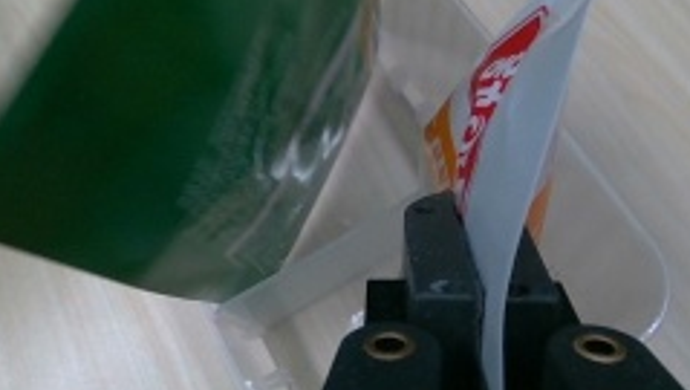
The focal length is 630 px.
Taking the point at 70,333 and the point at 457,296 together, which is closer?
the point at 457,296

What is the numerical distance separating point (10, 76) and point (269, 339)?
0.213 m

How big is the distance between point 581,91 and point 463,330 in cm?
28.2

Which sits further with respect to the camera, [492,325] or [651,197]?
[651,197]

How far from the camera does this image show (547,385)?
0.068m

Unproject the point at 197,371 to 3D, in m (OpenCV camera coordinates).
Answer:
(-0.065, 0.079, 0.288)

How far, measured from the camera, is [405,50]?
1.037ft

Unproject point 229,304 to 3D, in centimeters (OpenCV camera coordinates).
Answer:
(-4.2, 4.1, 23.7)

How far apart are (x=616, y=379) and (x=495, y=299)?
0.062 feet

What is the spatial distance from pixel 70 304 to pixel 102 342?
2.5cm

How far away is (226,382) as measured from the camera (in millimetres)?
285

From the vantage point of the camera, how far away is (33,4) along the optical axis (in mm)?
381

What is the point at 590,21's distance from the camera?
0.341m

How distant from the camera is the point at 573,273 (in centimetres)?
25.0

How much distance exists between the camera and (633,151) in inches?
12.19

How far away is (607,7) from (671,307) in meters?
0.172

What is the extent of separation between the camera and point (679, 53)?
329mm

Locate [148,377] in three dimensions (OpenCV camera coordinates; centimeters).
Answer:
(-8.8, 8.2, 29.0)

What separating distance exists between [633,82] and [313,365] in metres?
0.221

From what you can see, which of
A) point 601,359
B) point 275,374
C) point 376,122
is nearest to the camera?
point 601,359

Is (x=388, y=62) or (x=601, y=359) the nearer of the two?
(x=601, y=359)

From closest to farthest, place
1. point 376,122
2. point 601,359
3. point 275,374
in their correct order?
point 601,359 → point 275,374 → point 376,122

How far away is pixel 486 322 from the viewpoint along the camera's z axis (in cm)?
7.9
